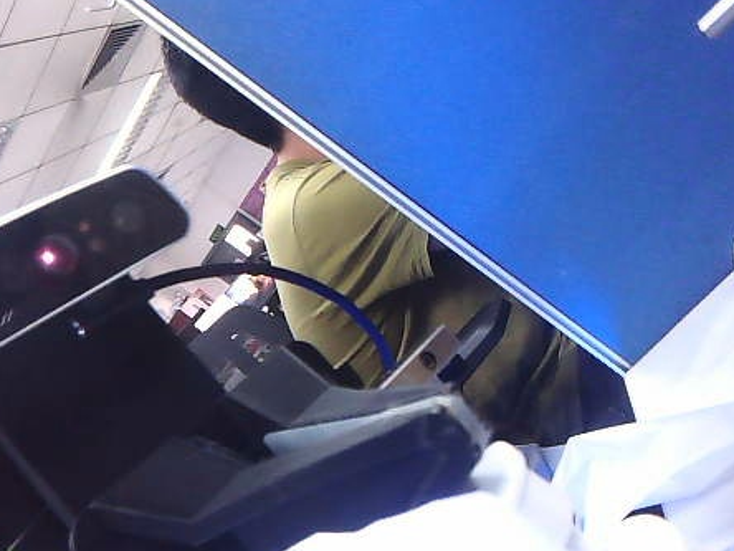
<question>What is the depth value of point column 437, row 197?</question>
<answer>Point column 437, row 197 sits about 44.2cm away.</answer>
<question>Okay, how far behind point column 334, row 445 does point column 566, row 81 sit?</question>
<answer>26.6cm behind.</answer>
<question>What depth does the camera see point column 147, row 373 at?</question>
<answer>About 19.3cm from the camera.</answer>
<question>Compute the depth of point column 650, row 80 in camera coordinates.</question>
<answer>Estimated at 39.2cm.</answer>
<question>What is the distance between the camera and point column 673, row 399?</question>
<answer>The depth is 39.6cm.</answer>
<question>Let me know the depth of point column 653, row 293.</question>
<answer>The depth is 44.0cm.</answer>
